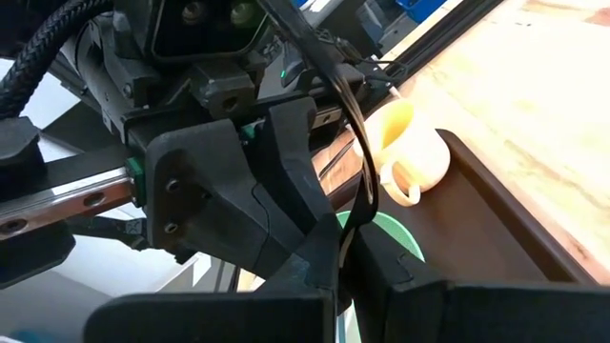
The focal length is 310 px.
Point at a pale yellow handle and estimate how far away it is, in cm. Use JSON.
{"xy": [407, 200], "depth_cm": 33.7}
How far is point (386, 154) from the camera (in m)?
0.332
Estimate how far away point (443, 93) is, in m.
0.452
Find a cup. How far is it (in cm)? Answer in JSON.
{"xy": [410, 151], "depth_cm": 33.8}
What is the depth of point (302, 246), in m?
0.078
